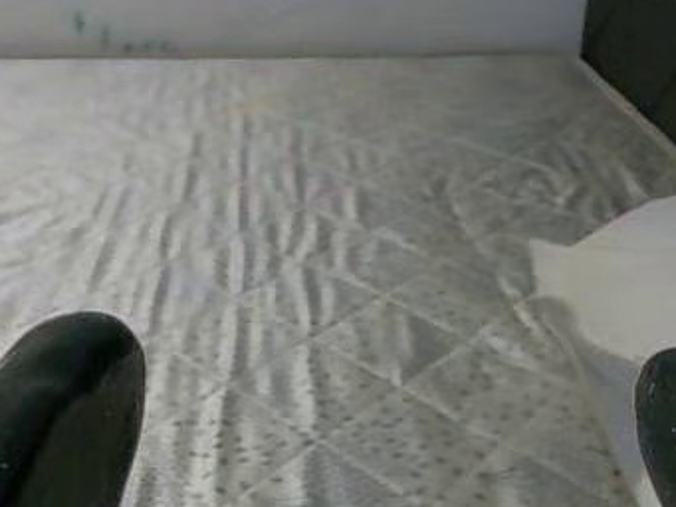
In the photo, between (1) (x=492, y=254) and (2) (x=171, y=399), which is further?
(1) (x=492, y=254)

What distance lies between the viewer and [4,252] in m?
0.83

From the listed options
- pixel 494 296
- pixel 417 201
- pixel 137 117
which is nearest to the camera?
pixel 494 296

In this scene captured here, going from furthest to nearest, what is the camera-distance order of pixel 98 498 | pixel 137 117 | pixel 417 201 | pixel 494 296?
pixel 137 117 → pixel 417 201 → pixel 494 296 → pixel 98 498

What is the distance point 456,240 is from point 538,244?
119 millimetres

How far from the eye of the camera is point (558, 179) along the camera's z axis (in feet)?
3.26

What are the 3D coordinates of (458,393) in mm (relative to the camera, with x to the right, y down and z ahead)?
(98, 114, 652)

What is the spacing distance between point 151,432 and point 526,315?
0.36m

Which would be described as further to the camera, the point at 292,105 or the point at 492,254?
the point at 292,105

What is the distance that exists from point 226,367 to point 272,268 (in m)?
0.16

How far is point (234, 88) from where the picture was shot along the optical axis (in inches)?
49.35

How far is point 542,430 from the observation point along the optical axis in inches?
24.30

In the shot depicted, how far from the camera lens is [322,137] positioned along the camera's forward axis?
3.582 ft

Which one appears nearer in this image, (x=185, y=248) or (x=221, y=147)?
(x=185, y=248)

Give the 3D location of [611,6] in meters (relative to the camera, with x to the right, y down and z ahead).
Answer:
(0.418, -0.376, 1.265)

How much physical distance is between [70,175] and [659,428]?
0.97 m

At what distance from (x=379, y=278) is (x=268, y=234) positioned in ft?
0.46

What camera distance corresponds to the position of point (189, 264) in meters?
0.81

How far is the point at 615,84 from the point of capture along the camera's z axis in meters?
1.25

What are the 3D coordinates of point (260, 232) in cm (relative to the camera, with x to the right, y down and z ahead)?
(-8.3, -2.1, 87.2)

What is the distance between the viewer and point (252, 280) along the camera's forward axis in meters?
0.79

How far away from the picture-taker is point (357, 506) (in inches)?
21.49

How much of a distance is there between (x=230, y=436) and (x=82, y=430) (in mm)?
537
